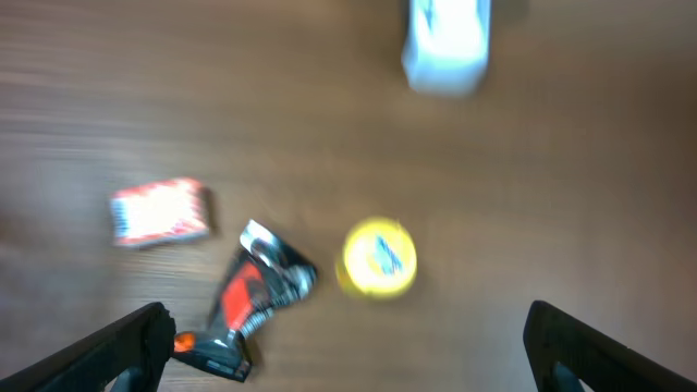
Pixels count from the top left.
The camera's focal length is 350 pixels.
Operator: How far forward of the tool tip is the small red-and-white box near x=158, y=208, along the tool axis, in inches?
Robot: 8.3 inches
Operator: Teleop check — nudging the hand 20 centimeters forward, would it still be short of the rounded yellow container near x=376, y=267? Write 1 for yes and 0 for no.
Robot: 0
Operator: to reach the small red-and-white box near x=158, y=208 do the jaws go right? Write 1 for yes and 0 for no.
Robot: 0
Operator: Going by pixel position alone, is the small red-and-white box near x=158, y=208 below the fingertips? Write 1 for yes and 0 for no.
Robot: 0
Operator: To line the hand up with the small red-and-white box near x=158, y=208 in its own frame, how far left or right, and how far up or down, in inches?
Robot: left by 6.8 inches and down by 3.1 inches
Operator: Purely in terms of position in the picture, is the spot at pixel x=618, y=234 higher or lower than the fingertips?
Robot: higher
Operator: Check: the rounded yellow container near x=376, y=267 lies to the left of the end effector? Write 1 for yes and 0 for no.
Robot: 0
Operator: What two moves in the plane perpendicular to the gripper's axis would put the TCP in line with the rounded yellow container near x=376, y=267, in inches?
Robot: right by 0.8 inches and down by 3.8 inches
